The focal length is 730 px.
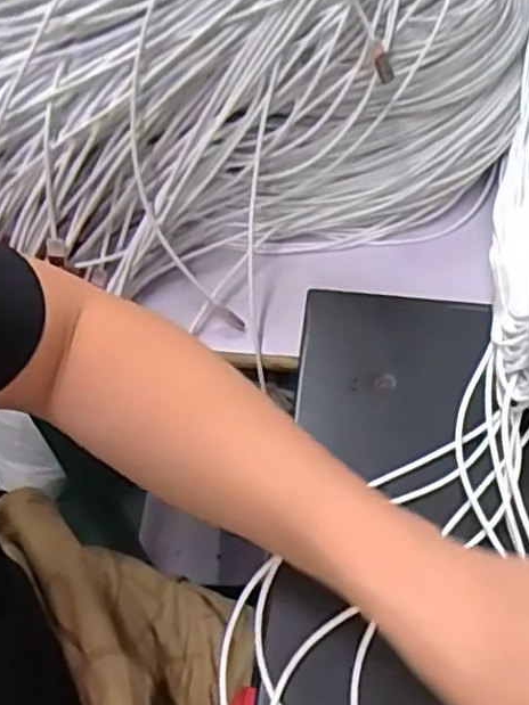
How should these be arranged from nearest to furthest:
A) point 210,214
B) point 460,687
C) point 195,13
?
point 460,687, point 195,13, point 210,214

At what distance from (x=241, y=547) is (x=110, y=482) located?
238 mm

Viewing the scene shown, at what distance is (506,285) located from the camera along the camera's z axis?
47.4 cm

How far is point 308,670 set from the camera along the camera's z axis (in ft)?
1.26

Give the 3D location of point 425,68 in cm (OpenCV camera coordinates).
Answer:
(11.5, -20.1, 52.9)

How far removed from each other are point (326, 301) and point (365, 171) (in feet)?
0.38

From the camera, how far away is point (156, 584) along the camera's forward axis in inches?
23.62

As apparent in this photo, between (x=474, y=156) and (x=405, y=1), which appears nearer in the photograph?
(x=405, y=1)

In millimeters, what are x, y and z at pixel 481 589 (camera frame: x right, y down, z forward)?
(91, 99, 297)

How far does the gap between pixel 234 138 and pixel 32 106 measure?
13.5 centimetres

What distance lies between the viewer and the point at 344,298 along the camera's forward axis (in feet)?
1.77

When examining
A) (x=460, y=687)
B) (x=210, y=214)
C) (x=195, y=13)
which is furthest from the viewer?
(x=210, y=214)

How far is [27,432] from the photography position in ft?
4.01

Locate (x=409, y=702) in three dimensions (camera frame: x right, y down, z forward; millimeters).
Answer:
(77, 185, 374)

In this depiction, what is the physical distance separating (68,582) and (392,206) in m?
0.39

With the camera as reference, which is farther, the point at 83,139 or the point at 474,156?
the point at 474,156

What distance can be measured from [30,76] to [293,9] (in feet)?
0.58

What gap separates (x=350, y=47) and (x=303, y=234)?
0.15 m

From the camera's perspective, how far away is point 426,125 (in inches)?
22.41

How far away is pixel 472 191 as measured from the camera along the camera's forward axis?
608mm

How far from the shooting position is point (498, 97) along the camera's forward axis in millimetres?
584

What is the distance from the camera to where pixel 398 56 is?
515 mm

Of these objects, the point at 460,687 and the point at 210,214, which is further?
the point at 210,214
